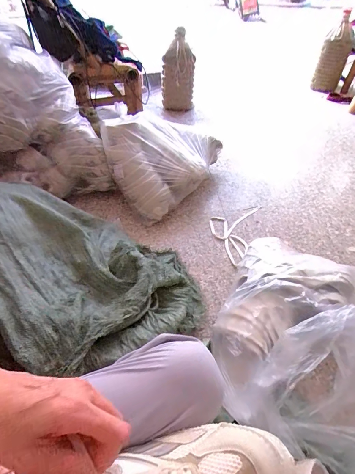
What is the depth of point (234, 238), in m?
1.113
